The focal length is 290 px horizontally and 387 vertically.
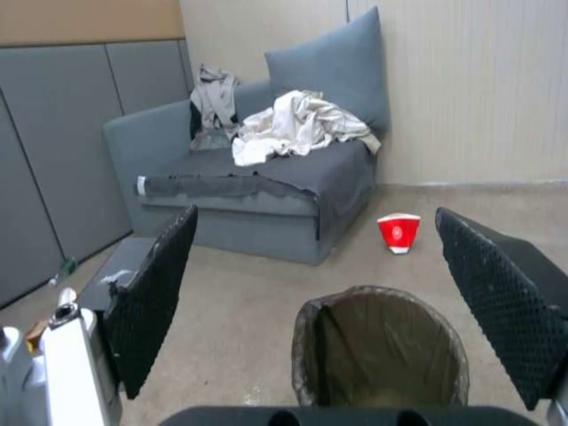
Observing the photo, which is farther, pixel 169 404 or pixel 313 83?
pixel 313 83

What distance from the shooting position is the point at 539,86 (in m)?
1.233

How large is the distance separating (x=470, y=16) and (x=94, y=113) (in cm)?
196.4

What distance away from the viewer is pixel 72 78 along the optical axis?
1551 millimetres

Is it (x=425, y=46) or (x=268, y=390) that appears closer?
(x=268, y=390)

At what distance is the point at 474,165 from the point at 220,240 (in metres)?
1.284

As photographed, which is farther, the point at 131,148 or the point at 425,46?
the point at 131,148

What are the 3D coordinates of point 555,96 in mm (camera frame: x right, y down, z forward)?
(1151, -383, 1219)

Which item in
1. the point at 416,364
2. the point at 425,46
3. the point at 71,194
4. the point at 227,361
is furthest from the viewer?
the point at 71,194

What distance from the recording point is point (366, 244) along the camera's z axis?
3.962ft

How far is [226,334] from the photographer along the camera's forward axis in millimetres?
931

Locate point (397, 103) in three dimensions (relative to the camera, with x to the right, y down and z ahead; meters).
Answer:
(0.599, -0.448, 1.521)

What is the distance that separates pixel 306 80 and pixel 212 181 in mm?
660

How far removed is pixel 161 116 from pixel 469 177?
1.796 meters

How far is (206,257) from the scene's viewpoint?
4.571 feet

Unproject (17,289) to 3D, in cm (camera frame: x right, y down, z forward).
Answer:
(-131.5, 26.9, 142.3)

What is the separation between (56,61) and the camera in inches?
58.82

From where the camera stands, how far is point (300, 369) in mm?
434

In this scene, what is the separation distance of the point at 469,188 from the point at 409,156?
1.013 feet

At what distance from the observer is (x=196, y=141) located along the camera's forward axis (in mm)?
1957

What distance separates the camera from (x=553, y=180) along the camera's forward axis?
1.303 meters

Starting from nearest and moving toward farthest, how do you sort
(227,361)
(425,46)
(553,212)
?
(227,361)
(553,212)
(425,46)

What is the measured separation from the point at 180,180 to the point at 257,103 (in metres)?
0.618
